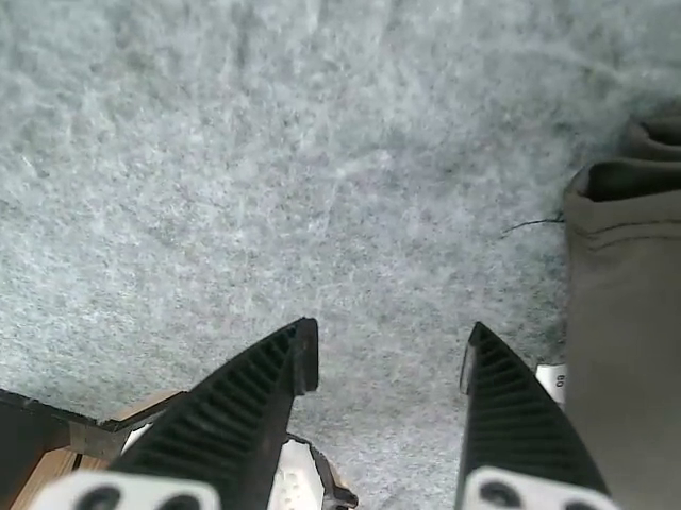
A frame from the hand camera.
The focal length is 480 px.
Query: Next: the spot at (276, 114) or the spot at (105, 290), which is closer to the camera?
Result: spot at (276, 114)
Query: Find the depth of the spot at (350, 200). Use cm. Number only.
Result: 15.2
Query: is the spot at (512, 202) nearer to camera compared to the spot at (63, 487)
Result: No
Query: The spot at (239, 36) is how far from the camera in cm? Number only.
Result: 12.5
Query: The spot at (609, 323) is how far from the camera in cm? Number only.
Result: 14.2
